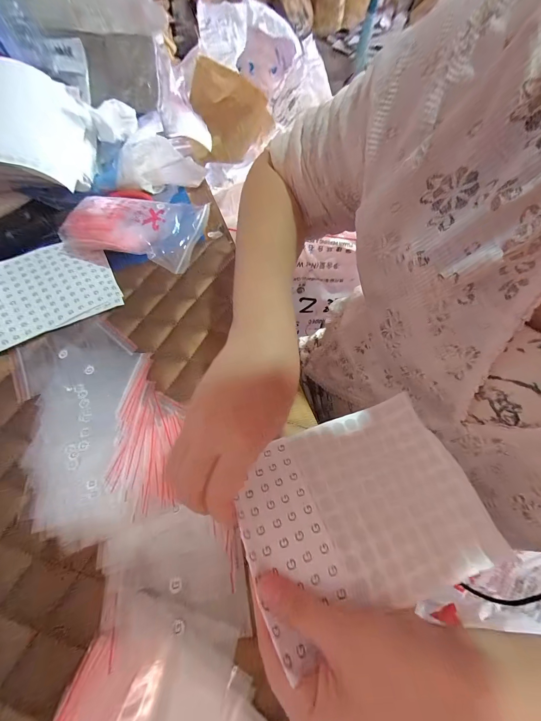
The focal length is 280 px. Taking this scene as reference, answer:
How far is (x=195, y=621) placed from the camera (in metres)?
0.209

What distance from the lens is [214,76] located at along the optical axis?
3.035 ft

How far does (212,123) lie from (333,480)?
1203 millimetres

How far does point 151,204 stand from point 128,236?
55 mm

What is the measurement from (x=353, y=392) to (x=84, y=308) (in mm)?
335

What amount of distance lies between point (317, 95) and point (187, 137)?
111.5 cm

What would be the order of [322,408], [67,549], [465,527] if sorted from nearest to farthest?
[465,527] → [67,549] → [322,408]

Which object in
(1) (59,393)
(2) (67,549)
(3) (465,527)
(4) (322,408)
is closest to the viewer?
(3) (465,527)

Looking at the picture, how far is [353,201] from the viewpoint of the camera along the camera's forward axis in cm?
21.9

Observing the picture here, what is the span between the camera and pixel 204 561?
218 millimetres

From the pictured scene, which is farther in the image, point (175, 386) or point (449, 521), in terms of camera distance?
point (175, 386)

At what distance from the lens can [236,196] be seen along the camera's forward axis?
0.489 meters

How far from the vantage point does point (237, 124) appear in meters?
1.001

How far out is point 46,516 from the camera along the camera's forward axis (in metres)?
0.238

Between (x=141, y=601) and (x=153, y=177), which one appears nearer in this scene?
(x=141, y=601)

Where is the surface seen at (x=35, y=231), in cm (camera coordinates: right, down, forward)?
(-32.5, -17.8, 38.1)

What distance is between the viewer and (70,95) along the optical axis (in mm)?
389

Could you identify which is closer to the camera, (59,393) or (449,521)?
(449,521)

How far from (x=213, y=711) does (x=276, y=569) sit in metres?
0.121

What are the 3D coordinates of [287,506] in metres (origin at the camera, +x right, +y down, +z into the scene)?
(0.012, 0.103, 0.193)

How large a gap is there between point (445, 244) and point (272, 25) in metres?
1.635

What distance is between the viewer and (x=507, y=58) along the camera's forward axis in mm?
121

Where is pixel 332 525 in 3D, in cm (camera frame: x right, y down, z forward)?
(4.1, 11.1, 18.5)
